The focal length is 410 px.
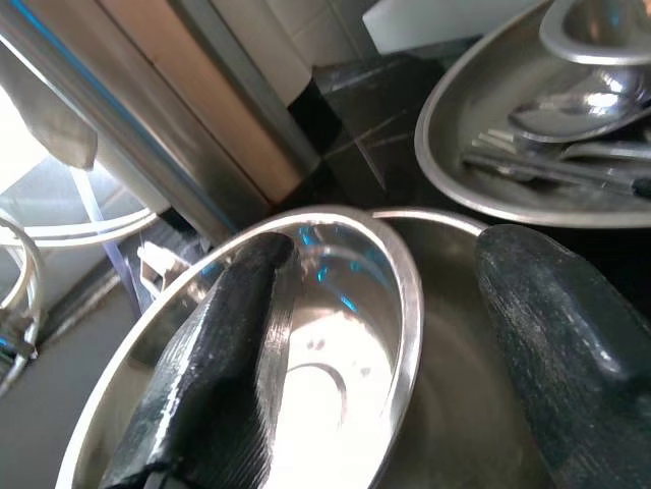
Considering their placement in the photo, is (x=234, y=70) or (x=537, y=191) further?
(x=234, y=70)

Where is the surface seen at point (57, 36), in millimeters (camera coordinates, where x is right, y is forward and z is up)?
(-143, 211, 108)

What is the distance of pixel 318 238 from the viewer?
168 mm

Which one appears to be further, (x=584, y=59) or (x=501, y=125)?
(x=501, y=125)

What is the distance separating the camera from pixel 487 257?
8.6 centimetres

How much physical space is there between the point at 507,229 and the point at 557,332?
0.096 feet

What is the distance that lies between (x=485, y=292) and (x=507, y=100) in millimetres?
176

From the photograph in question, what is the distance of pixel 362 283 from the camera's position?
0.513ft

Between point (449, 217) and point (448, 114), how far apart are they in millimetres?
103

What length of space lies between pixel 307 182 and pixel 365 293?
0.16 m

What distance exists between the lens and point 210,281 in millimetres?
181

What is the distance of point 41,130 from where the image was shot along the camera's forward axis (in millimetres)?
295

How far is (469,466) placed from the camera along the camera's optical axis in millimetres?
116

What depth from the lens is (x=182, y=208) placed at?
27.7cm

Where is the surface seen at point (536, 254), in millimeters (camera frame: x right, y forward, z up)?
(40, 74, -3)

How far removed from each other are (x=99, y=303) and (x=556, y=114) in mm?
450

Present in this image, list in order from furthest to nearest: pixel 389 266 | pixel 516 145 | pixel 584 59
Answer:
pixel 516 145, pixel 584 59, pixel 389 266

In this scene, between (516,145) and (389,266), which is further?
(516,145)

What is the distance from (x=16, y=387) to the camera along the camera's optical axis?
410mm

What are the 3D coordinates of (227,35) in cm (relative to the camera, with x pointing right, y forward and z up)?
(-6.2, 25.1, 12.9)

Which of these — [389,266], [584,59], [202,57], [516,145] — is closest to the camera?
[389,266]

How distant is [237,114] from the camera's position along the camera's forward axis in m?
0.26

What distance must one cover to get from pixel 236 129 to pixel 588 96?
20.1cm
